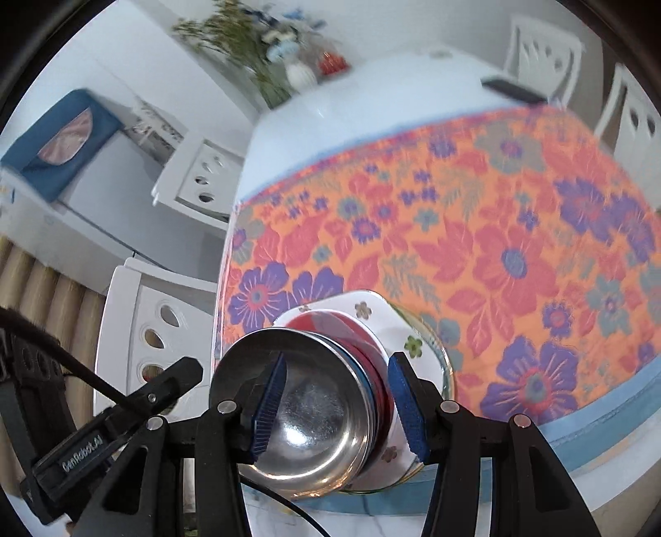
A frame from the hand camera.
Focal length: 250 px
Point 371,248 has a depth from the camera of 31.4 cm.
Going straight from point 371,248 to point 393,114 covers 33.4 cm.
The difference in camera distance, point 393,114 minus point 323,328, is 23.1 cm.
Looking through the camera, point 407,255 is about 28.9 cm away.
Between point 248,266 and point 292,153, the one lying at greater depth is point 292,153.
